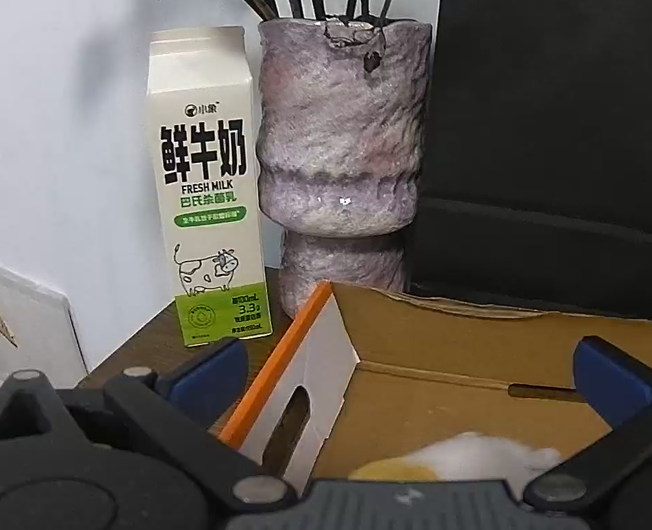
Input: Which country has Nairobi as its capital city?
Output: Kenya
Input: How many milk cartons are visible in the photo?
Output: There is one milk carton visible in the photo.
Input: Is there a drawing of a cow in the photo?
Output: Yes, there is a drawing of a cow in the photo.
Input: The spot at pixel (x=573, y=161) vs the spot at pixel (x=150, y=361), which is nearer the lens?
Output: The spot at pixel (x=573, y=161).
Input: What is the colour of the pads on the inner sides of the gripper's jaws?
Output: The pads on the gripper's jaws are blue.
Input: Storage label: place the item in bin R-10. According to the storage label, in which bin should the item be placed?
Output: The item should be placed in bin R-10.
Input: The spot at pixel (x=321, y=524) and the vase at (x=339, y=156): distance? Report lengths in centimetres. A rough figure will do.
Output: 29 cm.
